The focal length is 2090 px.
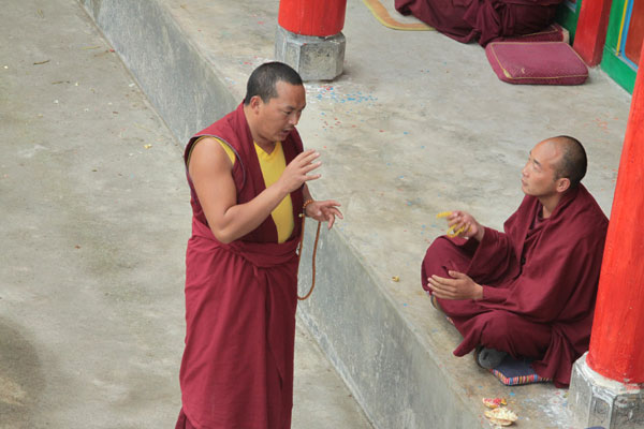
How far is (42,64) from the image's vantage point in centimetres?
1559

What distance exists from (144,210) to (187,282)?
484cm

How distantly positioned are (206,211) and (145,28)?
8.38m

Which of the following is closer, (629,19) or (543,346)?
(543,346)

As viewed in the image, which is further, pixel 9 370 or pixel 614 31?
pixel 614 31

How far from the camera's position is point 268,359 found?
755 cm

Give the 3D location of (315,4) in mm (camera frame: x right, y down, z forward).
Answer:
(-42, -1275, 12680)

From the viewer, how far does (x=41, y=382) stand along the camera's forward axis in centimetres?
928

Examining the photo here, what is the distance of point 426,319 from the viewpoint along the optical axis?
855 centimetres

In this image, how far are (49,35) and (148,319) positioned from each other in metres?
6.58

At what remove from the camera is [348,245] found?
9516 mm

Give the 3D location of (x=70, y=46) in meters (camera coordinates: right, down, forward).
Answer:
(-1.97, -1.31, 16.30)

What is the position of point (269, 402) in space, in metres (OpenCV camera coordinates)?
(-0.19, 0.69, 7.64)

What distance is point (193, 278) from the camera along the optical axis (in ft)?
24.3

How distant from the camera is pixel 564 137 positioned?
7.87 meters

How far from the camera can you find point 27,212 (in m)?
12.0

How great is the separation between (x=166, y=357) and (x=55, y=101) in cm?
512

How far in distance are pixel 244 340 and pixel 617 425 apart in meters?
1.34

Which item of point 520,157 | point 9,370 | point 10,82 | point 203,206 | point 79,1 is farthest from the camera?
point 79,1

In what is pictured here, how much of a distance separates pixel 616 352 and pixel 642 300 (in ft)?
1.03

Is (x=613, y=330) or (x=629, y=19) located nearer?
(x=613, y=330)

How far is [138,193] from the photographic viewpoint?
1265 cm

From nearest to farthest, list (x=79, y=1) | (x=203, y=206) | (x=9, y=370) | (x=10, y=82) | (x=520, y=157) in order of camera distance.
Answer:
(x=203, y=206) → (x=9, y=370) → (x=520, y=157) → (x=10, y=82) → (x=79, y=1)
